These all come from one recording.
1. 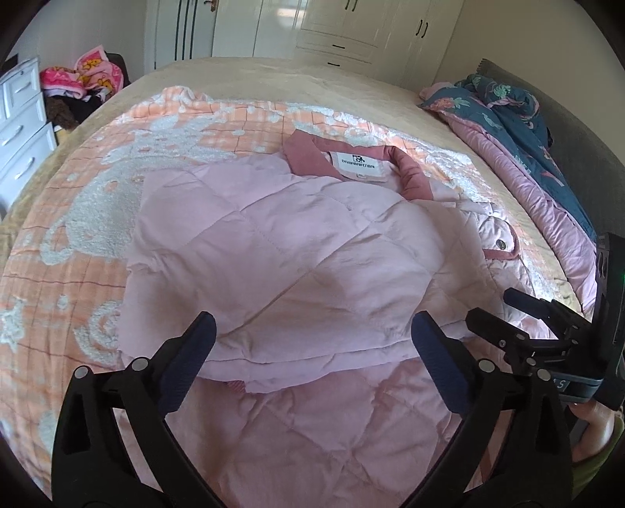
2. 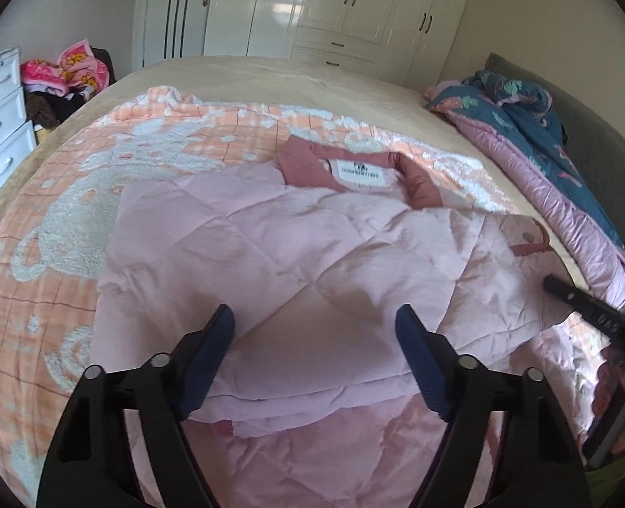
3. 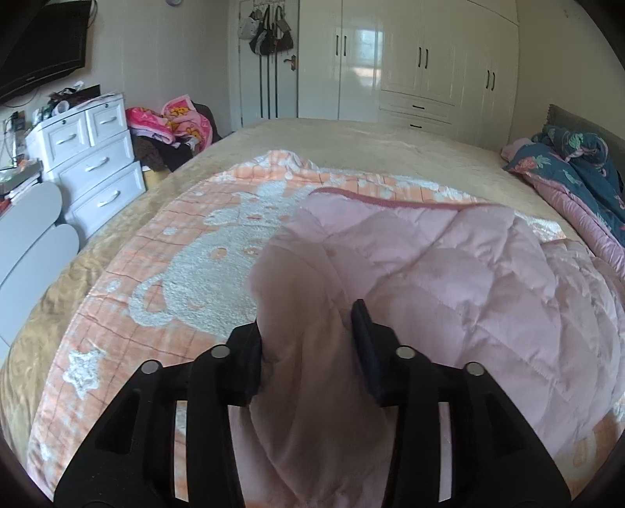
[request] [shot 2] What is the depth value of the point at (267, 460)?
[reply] 11.1cm.
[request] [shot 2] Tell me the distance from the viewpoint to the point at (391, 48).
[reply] 179.2cm.
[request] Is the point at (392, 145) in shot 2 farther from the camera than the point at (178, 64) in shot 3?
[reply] No.
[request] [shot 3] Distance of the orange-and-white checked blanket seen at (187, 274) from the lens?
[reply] 27.0cm.
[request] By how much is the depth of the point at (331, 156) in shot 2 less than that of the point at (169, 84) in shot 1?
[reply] 20.6cm.
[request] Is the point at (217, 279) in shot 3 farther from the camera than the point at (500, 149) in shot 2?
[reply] No.
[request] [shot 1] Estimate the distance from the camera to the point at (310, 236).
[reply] 17.3cm.
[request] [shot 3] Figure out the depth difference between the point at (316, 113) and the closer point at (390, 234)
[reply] 191.2cm.
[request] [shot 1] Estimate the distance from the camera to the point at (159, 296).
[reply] 12.8cm.
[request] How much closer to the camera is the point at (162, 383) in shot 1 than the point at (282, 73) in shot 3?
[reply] 217.4cm.
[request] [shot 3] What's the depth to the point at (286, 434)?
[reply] 7.9cm.
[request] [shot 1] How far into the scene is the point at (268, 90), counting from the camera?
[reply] 59.6cm.
